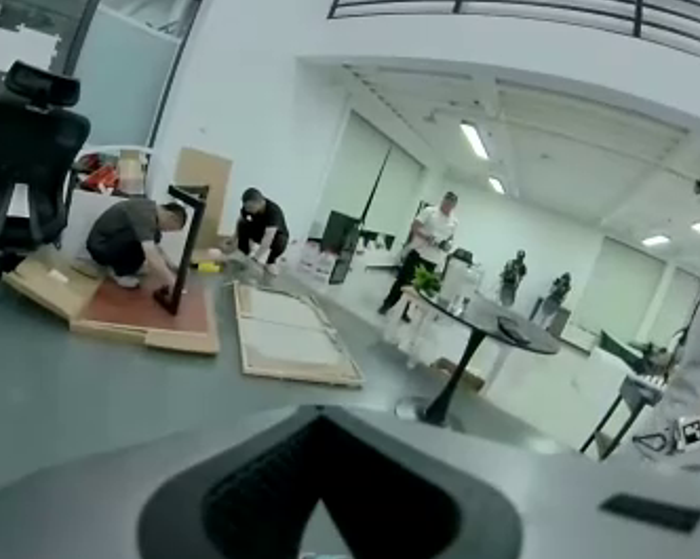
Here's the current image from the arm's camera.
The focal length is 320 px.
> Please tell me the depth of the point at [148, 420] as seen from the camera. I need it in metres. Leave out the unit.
1.02
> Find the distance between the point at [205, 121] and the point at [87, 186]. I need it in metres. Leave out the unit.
1.18
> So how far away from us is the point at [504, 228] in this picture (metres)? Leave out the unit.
4.79
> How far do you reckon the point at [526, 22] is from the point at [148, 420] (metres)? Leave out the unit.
3.26
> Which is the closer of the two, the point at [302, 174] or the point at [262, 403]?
point at [262, 403]
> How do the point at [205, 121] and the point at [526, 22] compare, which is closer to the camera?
point at [526, 22]
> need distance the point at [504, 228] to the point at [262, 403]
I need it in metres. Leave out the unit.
4.66
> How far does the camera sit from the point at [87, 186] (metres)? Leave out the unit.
1.82
